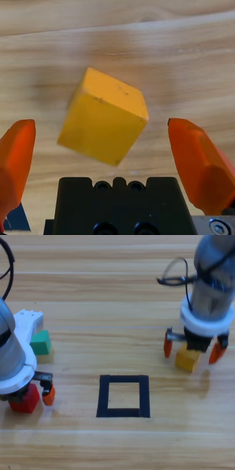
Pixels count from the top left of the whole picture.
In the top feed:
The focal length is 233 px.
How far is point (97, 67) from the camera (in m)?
0.152
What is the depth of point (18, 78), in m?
0.159
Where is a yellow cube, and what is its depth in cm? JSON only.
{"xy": [105, 123], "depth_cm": 12.5}
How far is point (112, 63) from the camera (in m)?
0.150
